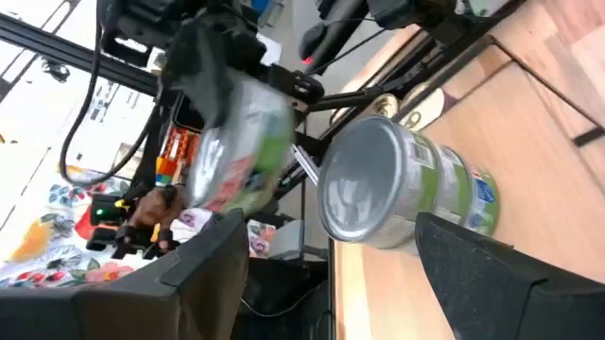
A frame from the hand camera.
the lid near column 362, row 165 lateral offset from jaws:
right by 2.4 cm
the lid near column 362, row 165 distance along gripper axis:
8.6 cm
